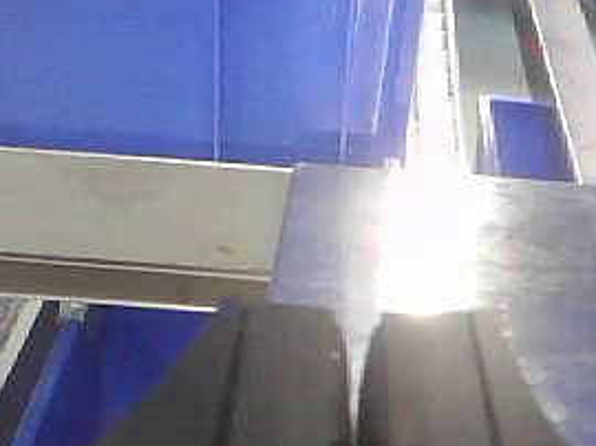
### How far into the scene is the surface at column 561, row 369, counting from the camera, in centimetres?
Depth: 41.4 centimetres.

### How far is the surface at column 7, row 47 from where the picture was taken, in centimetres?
Roughly 55.0 centimetres.

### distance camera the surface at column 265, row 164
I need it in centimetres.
The camera is 58.8 centimetres from the surface at column 265, row 164.

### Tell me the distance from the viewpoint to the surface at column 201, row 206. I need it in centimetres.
About 59.6 centimetres from the camera.

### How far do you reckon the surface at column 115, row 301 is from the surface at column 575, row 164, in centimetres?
The distance is about 26.8 centimetres.

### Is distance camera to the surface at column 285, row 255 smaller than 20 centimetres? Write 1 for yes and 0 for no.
0

